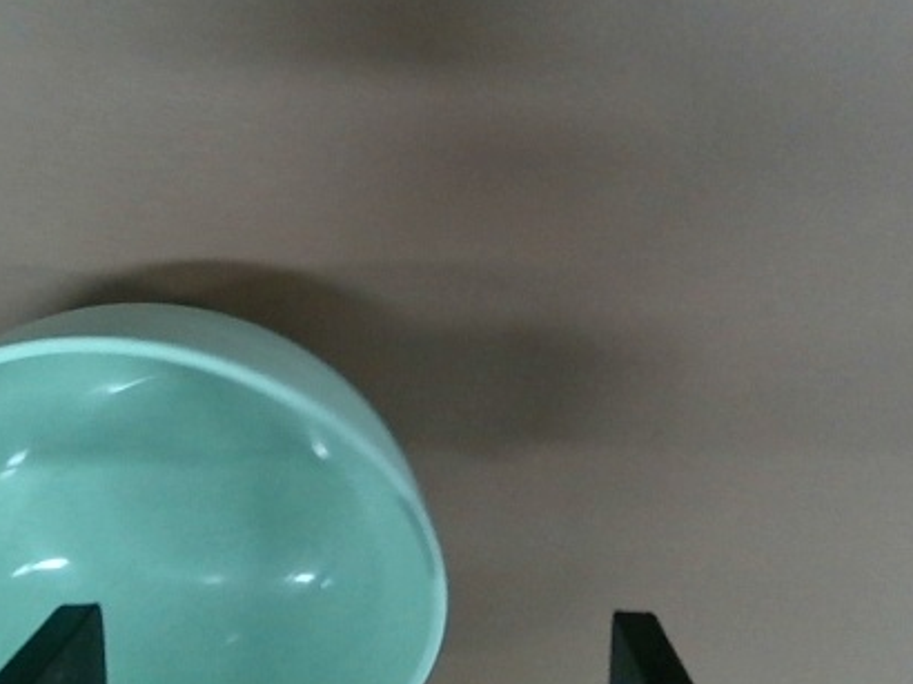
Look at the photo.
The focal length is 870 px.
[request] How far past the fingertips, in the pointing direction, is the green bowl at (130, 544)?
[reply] 6.9cm.
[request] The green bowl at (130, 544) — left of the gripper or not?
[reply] Yes.
